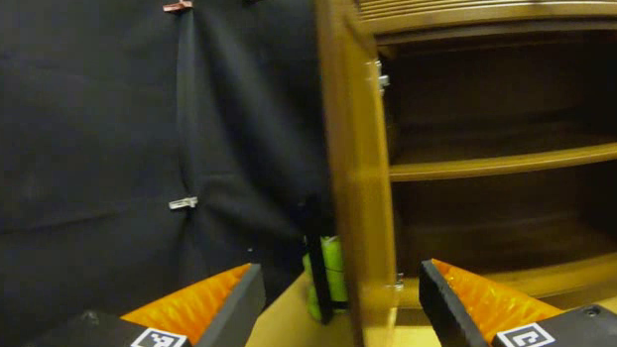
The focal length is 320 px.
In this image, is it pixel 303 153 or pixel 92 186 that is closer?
pixel 92 186

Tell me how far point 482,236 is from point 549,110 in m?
0.423

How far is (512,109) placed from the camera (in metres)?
0.667

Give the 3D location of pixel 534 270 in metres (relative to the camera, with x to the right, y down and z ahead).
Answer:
(0.471, 0.265, 0.532)

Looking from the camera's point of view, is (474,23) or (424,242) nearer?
(474,23)

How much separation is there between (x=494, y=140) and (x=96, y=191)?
1.007 m

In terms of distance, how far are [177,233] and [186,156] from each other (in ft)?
0.964

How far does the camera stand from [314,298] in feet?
2.240

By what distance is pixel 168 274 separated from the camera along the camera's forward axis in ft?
2.997

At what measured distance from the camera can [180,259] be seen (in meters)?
0.971

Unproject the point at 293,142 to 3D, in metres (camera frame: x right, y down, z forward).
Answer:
(-0.049, -0.110, 0.985)

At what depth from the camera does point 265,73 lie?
0.941 meters

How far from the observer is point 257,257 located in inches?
44.82

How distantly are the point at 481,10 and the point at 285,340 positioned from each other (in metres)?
0.802

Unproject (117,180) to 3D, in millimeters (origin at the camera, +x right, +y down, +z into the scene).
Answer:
(-521, 46, 759)

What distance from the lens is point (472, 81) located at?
2.255 feet

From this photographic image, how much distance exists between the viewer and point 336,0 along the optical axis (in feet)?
0.609

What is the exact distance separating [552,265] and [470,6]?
0.621 meters

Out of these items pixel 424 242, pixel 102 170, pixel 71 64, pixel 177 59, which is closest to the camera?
pixel 71 64

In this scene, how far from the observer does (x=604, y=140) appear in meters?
0.399

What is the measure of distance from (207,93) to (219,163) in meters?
0.268

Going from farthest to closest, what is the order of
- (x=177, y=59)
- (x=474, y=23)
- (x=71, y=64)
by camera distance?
(x=177, y=59) > (x=71, y=64) > (x=474, y=23)

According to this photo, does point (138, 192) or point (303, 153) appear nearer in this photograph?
point (138, 192)
